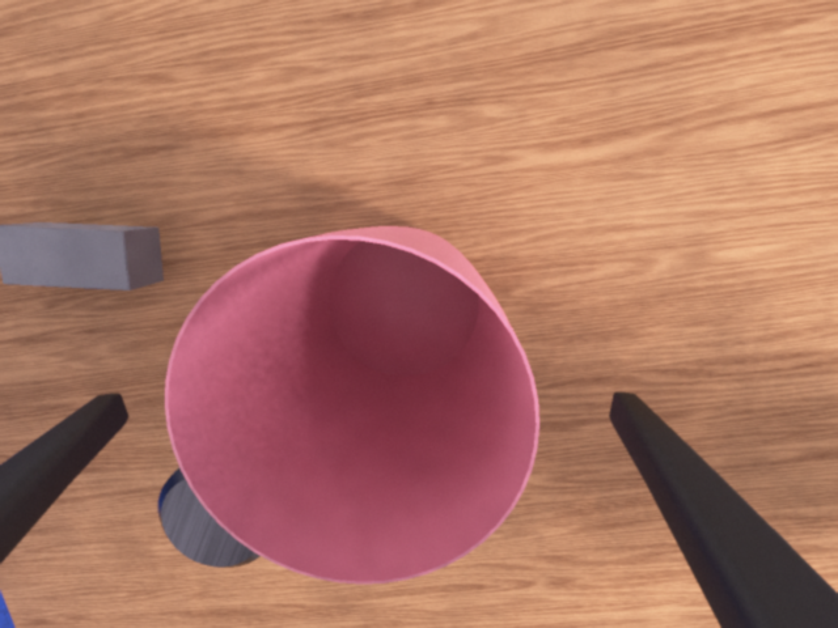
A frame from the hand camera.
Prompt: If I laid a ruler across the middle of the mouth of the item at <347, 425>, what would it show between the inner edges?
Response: around 0.11m

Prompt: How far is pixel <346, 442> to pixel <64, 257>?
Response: around 0.21m

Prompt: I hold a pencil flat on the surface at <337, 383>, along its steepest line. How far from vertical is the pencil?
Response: around 4°

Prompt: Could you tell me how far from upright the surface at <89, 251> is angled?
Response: around 90°

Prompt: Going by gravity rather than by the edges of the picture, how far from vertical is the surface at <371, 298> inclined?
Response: around 90°

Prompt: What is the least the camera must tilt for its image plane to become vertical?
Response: around 76°

